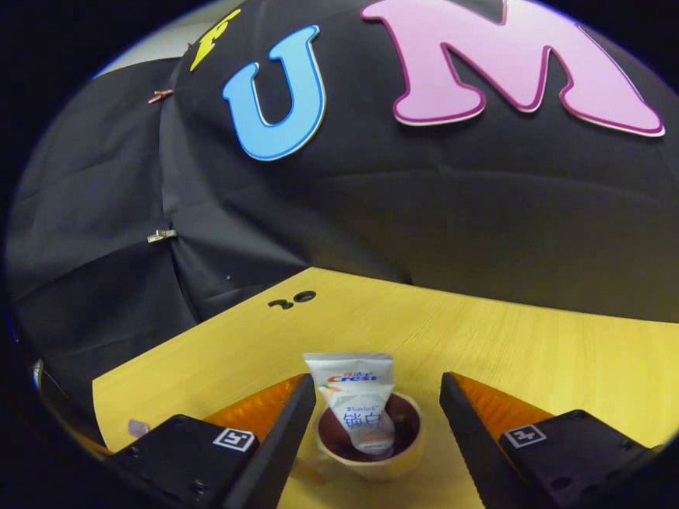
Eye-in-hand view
Between pixel x=337, y=145 and pixel x=547, y=169, the one that comes first in depth is pixel x=547, y=169.
Pixel x=419, y=217 appears at a camera distance of 38.9 centimeters.
In the real scene, pixel x=419, y=217 and pixel x=370, y=198 are separated by 9.6 centimeters, point to point.
Pixel x=289, y=232 is at a depth of 66.4 centimeters.
Relative to the camera, pixel x=335, y=93 sits at a depth of 33.2 centimeters.
Pixel x=200, y=312 sits 86.4 centimeters from the camera.
As the crow flies, pixel x=337, y=145 to pixel x=335, y=93 is 10.9 centimeters.
